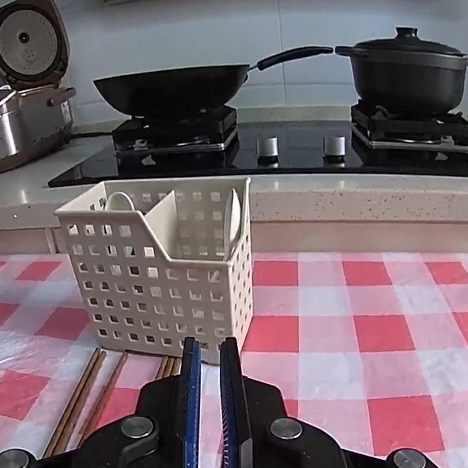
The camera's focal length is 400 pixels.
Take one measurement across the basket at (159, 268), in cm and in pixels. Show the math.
Real span ≈ 16.3 cm
Edge pixels: (152, 180), (157, 354)
Span in the image = sqrt((157 - 152)^2 + (354 - 180)^2) = 174 px
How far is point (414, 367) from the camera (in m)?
0.311
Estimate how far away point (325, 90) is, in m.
0.951
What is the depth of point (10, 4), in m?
0.814
